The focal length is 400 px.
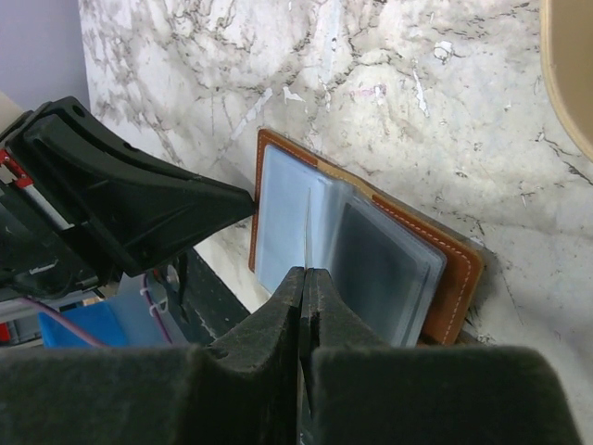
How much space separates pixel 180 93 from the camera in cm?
34.4

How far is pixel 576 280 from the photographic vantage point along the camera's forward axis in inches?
4.80

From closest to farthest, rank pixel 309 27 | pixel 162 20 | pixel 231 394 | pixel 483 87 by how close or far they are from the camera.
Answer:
1. pixel 231 394
2. pixel 483 87
3. pixel 309 27
4. pixel 162 20

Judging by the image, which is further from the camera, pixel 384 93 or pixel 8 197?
pixel 8 197

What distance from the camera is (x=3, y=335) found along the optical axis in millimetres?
2101

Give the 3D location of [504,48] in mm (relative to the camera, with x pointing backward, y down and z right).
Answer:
(-127, -57, 69)

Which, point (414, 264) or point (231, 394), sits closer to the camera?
point (231, 394)

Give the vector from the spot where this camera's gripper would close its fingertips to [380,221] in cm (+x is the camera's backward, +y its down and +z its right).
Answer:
(-2.5, -2.0, 3.2)

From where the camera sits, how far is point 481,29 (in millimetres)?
132

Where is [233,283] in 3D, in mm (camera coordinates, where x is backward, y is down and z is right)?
(-335, 50, -51)

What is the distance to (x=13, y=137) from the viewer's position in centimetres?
19.7

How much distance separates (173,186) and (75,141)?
2.09 inches

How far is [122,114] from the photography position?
492 millimetres

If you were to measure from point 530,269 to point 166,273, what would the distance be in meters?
0.39

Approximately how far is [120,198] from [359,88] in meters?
0.14

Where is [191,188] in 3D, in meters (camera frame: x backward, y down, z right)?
(-0.242, -0.020, -0.061)

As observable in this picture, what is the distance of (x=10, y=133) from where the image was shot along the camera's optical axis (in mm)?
214

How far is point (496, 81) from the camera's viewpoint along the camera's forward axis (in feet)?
0.43

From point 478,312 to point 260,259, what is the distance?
150mm

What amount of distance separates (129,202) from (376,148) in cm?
14.3

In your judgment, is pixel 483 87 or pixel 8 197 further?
pixel 8 197

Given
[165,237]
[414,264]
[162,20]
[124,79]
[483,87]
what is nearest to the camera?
[483,87]

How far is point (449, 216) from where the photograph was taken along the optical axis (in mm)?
156

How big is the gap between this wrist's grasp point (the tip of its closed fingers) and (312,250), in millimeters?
69

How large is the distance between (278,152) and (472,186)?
0.380ft

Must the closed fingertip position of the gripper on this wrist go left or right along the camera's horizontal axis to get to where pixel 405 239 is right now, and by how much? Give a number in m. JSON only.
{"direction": "right", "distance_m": 0.040}

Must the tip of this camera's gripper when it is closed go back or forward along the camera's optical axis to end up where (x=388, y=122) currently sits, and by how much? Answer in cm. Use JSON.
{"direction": "forward", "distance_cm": 2.3}
